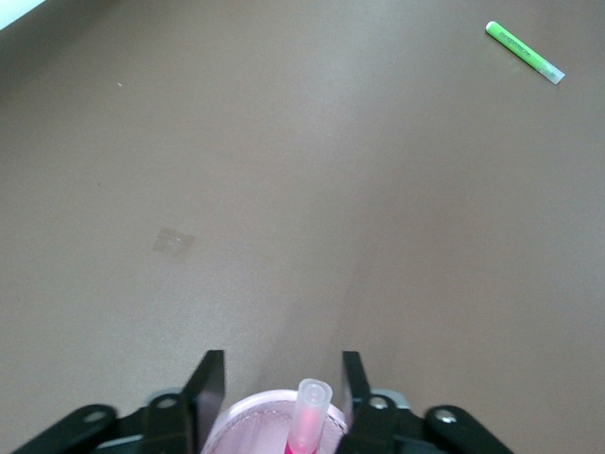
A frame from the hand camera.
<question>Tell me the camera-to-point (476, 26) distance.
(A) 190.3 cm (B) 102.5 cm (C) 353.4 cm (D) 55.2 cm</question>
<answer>D</answer>
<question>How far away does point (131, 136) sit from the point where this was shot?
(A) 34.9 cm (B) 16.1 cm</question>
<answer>A</answer>
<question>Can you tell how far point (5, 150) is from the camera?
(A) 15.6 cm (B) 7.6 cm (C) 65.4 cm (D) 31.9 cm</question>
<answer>D</answer>
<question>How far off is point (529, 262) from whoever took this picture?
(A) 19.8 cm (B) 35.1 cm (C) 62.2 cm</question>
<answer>B</answer>
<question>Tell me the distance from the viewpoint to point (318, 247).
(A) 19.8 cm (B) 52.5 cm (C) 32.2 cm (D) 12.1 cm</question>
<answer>C</answer>
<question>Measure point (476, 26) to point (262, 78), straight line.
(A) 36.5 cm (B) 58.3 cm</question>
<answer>A</answer>
